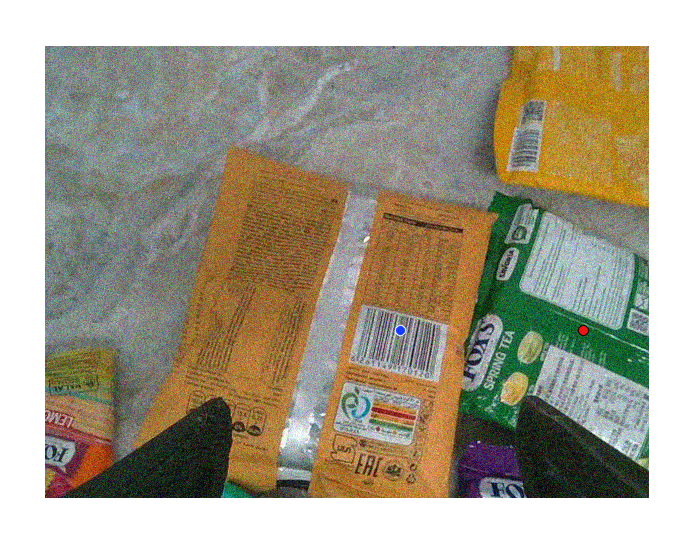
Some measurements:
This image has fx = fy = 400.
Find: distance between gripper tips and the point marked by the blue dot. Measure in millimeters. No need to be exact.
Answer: 103
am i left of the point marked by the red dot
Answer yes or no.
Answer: yes
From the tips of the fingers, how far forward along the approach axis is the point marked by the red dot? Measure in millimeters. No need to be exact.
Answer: 107
